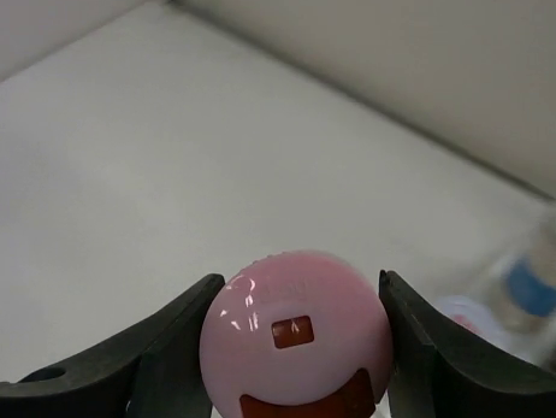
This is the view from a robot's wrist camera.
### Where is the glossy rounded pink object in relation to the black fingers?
The glossy rounded pink object is between the two black fingers.

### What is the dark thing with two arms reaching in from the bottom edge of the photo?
A robot gripper

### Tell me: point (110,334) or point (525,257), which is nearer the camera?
Going with point (525,257).

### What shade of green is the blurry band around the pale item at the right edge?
It isn't green; it's blue.

